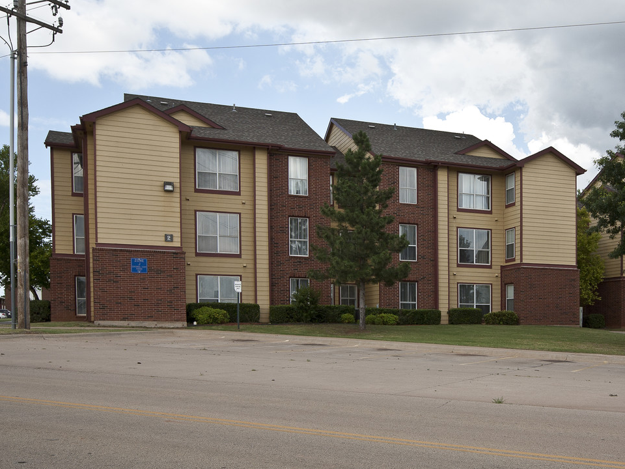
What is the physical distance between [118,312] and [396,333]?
11459mm

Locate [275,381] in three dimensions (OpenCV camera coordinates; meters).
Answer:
(-0.70, 2.77, 12.45)

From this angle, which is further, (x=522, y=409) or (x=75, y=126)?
(x=75, y=126)

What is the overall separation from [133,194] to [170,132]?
325cm

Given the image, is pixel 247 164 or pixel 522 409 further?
pixel 247 164

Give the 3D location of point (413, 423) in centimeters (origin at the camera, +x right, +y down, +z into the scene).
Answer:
(128, 240, 837)

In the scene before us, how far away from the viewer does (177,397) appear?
10.00 metres

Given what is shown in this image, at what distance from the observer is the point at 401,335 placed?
84.3ft

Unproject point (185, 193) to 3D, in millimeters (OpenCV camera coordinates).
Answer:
(-5995, -1958, 31196)

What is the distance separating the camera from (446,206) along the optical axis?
3580cm

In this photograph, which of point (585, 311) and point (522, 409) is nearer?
point (522, 409)

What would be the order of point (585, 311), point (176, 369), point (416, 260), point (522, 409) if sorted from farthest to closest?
point (585, 311)
point (416, 260)
point (176, 369)
point (522, 409)

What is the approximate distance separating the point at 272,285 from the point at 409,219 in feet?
27.7

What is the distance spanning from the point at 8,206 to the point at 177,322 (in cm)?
2884

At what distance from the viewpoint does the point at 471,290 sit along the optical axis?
36.2m

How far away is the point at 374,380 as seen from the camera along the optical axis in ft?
42.5

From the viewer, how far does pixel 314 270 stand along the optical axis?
2802 centimetres

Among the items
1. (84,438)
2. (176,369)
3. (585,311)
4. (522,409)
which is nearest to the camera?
(84,438)

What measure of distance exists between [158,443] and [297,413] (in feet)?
7.91

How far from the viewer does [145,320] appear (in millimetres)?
27698

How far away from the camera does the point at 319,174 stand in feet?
110

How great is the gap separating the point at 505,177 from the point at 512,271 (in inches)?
215

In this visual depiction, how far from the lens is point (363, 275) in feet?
87.7
